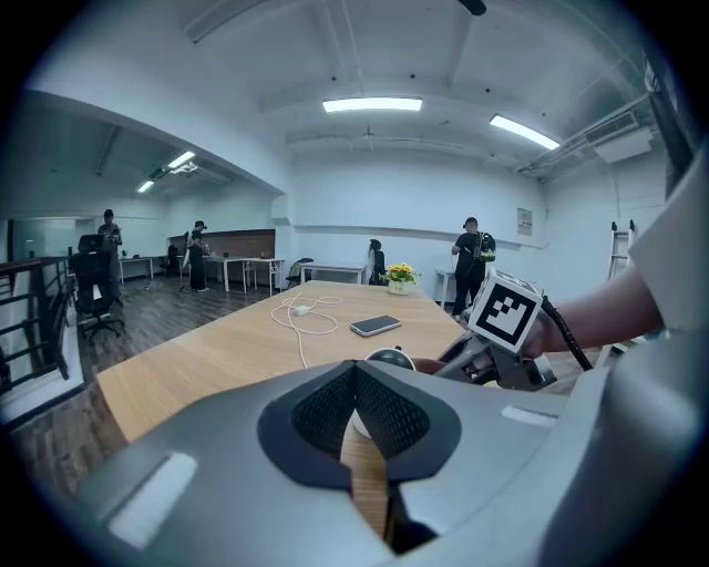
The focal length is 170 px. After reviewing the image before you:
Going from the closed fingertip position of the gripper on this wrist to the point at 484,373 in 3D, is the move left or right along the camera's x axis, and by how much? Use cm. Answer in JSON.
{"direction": "right", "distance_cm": 15.5}

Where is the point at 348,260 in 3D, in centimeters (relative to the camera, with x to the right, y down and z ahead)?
(-9.7, -38.2, 334.7)

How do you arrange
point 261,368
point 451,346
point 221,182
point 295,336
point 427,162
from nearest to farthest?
point 451,346
point 261,368
point 295,336
point 427,162
point 221,182

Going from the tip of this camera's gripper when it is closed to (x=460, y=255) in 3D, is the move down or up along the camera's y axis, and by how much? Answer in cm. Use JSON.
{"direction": "up", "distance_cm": 43.4}

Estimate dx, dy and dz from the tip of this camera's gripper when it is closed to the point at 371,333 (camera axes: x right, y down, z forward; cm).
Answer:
(4.3, 9.7, 33.9)

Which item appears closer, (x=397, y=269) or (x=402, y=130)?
(x=397, y=269)

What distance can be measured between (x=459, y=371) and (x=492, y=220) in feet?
12.538

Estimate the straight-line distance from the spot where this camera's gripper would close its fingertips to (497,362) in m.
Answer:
0.154

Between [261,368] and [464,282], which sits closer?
[261,368]

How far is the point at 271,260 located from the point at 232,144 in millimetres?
2042

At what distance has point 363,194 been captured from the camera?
9.813 ft

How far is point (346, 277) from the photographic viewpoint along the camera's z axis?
3348 millimetres

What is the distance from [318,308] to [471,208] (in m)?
3.490

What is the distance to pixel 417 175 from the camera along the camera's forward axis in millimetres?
2755

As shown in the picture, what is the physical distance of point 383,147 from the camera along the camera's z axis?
274.4cm

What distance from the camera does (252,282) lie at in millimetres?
3748

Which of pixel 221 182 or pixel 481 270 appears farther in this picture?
pixel 221 182

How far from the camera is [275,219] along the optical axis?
3180mm

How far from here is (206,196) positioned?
351.1 centimetres

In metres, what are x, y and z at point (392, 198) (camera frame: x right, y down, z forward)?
(0.743, -1.525, 2.922)

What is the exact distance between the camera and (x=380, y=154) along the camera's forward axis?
2.787 m

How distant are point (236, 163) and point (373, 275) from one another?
103.20 inches

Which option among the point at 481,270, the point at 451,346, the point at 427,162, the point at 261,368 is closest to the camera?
the point at 451,346

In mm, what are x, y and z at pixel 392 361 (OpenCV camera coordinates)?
(46, 96, 180)

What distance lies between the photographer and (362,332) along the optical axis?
1.456ft

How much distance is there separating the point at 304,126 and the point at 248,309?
3424mm

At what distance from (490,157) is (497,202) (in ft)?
2.901
